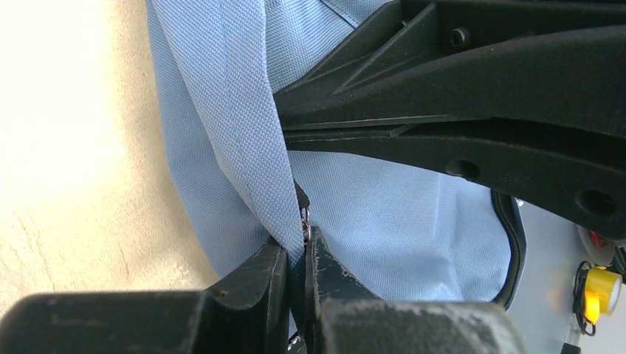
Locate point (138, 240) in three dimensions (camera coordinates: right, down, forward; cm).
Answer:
(-10.5, 3.7, 18.6)

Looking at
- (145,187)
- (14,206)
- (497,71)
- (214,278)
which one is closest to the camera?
(497,71)

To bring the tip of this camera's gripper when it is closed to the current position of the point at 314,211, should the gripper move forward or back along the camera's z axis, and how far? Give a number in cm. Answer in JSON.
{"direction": "forward", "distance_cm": 4.5}

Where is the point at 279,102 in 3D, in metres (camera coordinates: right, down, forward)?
(-0.014, -0.028, 0.119)

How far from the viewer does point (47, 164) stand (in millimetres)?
161

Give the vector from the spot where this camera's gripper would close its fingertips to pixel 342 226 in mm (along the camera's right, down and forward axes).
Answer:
(24, 6, 55)

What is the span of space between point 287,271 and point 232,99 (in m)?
0.06

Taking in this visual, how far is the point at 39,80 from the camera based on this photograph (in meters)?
0.16

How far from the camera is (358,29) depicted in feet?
0.41

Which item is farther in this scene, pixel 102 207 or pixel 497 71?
pixel 102 207

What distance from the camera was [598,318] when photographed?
0.64 meters

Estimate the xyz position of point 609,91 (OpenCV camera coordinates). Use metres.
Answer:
(0.060, -0.018, 0.065)

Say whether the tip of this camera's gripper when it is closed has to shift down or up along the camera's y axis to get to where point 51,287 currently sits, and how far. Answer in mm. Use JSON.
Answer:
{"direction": "down", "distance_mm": 32}

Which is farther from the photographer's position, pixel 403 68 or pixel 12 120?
pixel 12 120

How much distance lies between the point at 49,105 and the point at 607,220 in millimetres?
231

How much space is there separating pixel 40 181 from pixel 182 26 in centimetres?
11.8

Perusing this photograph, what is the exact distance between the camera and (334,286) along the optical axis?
7.9 centimetres

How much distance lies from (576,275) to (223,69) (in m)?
0.86

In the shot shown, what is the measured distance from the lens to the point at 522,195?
0.305 feet

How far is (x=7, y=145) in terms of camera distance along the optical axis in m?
0.15

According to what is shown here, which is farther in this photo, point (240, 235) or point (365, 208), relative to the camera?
point (365, 208)

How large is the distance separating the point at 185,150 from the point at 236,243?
54 mm

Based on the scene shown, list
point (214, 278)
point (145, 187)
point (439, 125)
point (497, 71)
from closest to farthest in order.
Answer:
point (497, 71)
point (439, 125)
point (145, 187)
point (214, 278)

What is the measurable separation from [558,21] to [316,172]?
0.443ft

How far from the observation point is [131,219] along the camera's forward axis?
18.4cm

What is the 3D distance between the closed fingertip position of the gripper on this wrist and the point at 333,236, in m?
0.05

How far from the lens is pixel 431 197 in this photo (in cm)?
24.9
